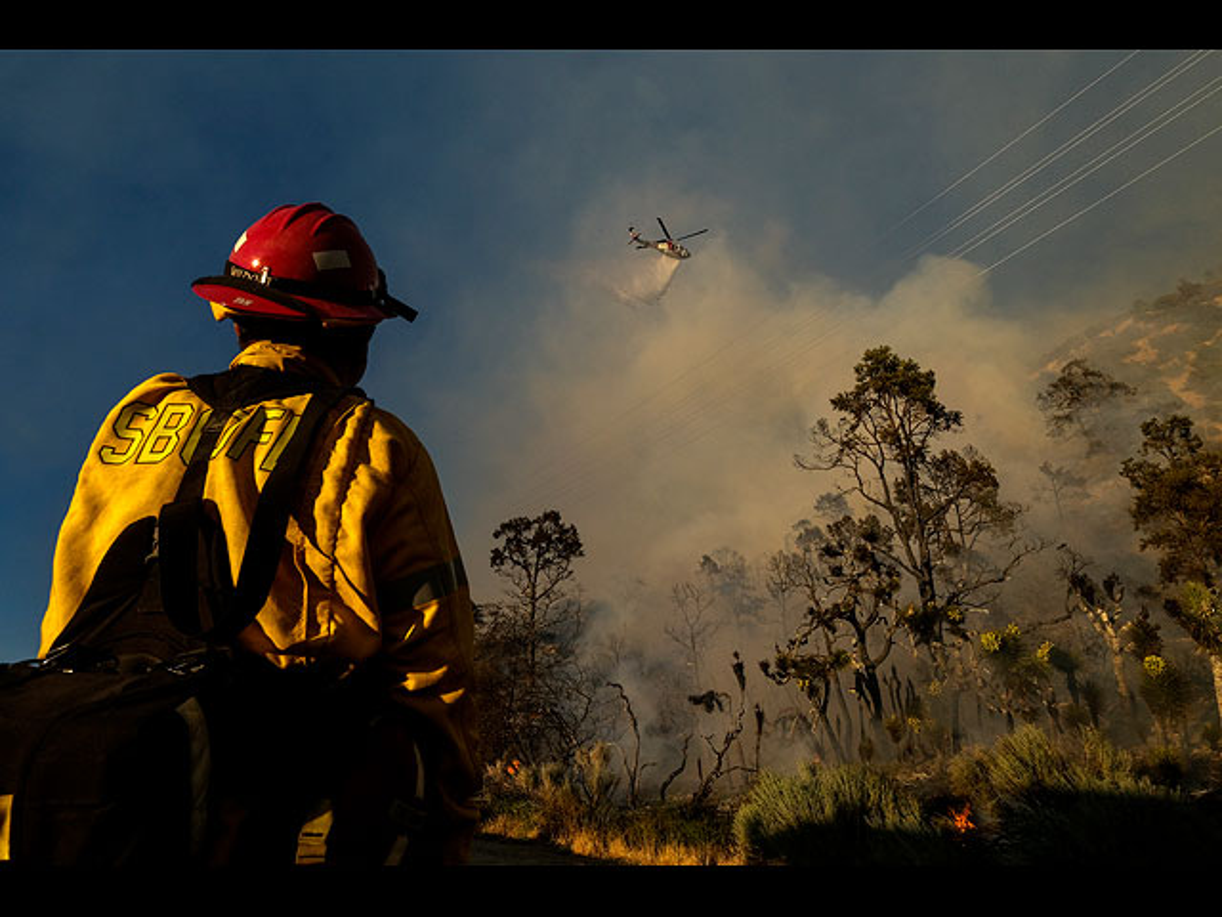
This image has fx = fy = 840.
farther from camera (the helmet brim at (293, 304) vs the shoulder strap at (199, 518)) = helmet brim
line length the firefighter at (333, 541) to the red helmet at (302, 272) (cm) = 53.2
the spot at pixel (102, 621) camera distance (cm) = 104.0
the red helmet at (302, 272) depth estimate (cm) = 138.0
